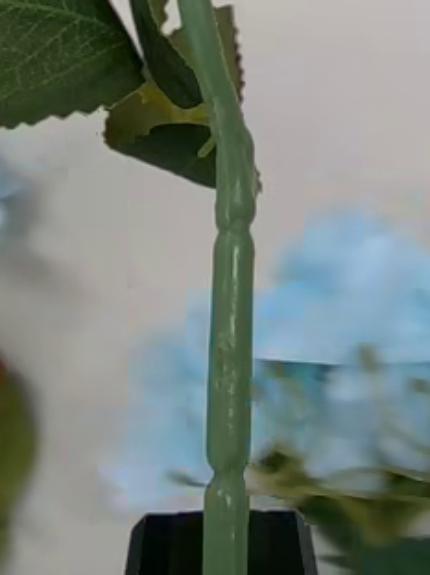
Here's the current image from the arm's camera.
Calculate the distance from the spot at pixel (67, 559) to the spot at pixel (421, 396). [inches]

7.6

Calculate the distance from the spot at pixel (298, 461) to the spot at pixel (344, 503). [inches]

0.7

Calculate the distance from the spot at pixel (412, 479) to the spot at pixel (23, 548). [inches]

7.8

The spot at pixel (298, 461) and the spot at pixel (23, 548): which one is nearer to the camera?

spot at pixel (298, 461)

What depth does the camera see the spot at pixel (421, 396) at, in inches?

8.7

Verify: the spot at pixel (133, 348) has smaller depth from the camera than the spot at pixel (344, 503).

nope

What's nearer the camera in this picture, the spot at pixel (412, 479) or the spot at pixel (67, 559)?

spot at pixel (412, 479)

